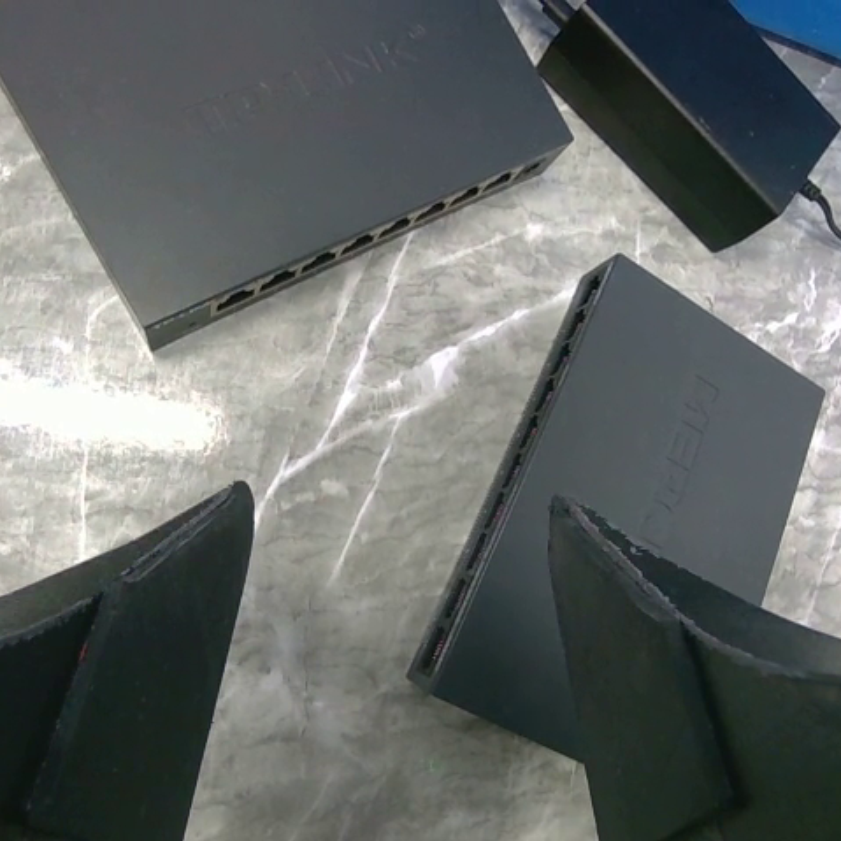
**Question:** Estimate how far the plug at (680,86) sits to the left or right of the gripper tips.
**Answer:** Right by 95 mm

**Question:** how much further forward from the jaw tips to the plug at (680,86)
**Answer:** Approx. 168 mm

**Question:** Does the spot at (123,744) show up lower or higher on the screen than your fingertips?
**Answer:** Lower

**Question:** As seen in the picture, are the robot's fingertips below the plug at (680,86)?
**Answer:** Yes

